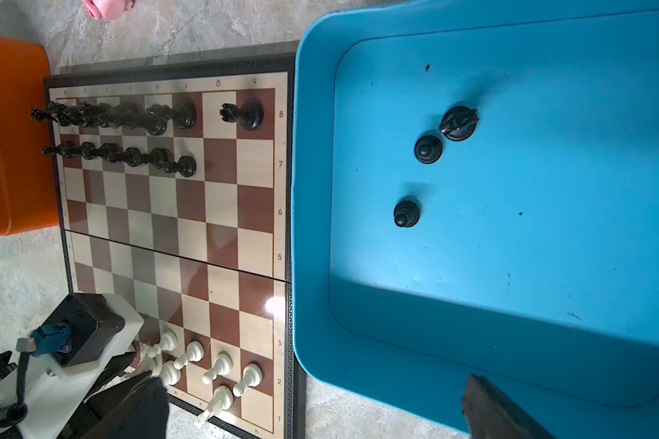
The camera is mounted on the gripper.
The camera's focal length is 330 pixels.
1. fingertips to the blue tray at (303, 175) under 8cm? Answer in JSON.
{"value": false}
